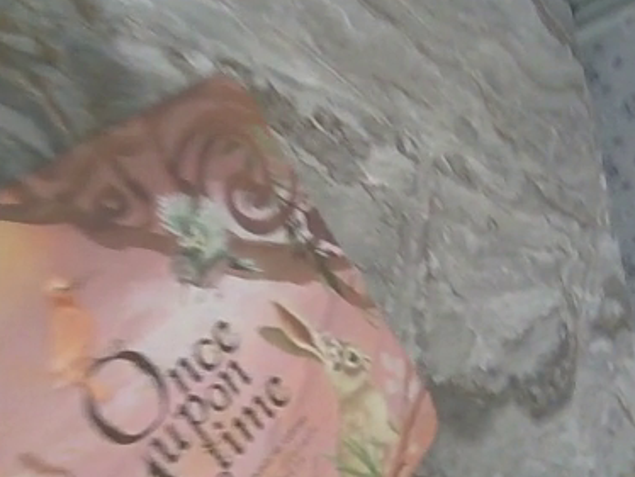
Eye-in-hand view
Compute the norm of the vector from point (x=123, y=415) to point (x=486, y=474). Answer in centimetres. Roughly is fine. Just the number.

32

What depth would a depth sensor at the camera report for point (x=481, y=323)? Answer in centimetres. Roughly is fine. Just the number.

48

Which is further off, point (x=615, y=230) or point (x=101, y=253)?

point (x=615, y=230)

